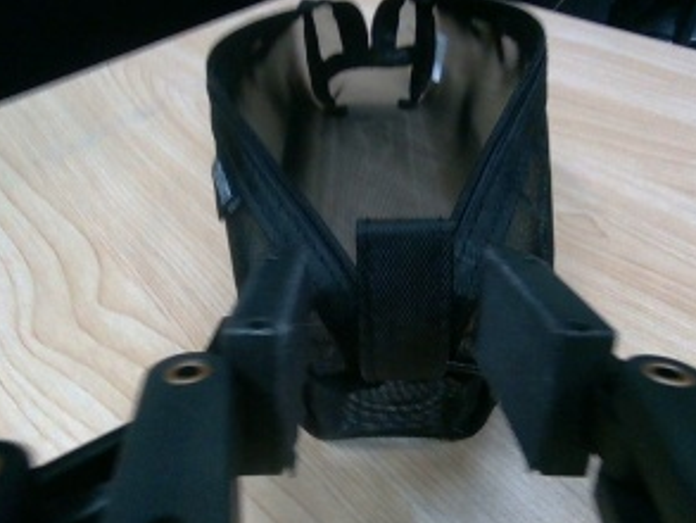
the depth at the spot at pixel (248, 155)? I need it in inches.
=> 4.8 inches from the camera.
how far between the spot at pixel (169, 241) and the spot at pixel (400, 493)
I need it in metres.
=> It comes to 0.140 metres.
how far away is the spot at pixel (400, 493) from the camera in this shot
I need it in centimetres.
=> About 14.4 centimetres.
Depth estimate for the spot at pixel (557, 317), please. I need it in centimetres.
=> It's about 7.4 centimetres away.
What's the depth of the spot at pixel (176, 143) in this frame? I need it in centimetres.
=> Roughly 27.4 centimetres.
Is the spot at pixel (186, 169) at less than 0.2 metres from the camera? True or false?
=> false
